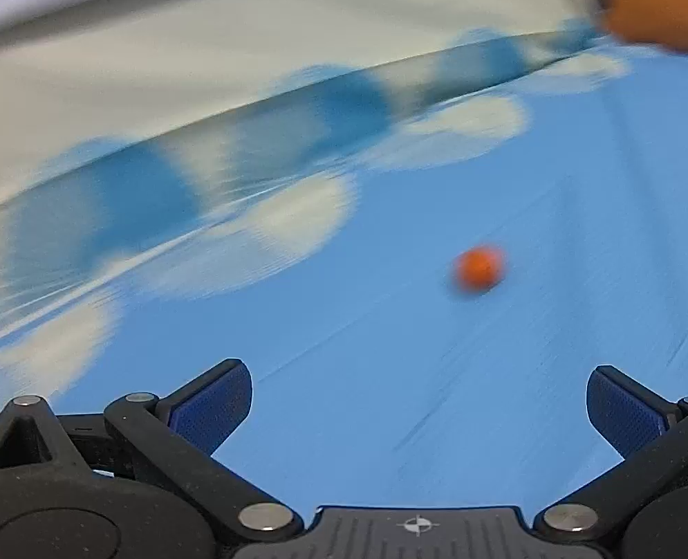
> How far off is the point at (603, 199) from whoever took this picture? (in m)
It's about 0.473 metres away.
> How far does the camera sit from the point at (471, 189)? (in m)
It's 0.564 metres away.
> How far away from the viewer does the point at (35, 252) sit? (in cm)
Roughly 51.7 centimetres.
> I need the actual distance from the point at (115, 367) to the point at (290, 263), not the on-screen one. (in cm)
20.8 centimetres or so.
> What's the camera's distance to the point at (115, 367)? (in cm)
Looks like 46.5 centimetres.
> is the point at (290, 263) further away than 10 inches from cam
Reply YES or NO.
YES
